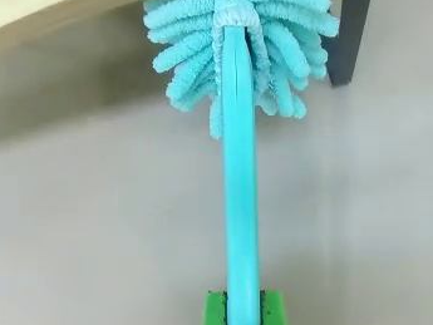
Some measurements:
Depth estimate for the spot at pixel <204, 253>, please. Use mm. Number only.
274
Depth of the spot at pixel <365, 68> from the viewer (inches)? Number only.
10.1
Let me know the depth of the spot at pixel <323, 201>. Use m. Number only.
0.257
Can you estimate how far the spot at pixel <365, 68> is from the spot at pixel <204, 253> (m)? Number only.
0.146
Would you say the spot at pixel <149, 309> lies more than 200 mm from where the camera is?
Yep
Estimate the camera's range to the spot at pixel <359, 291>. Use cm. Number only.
24.6
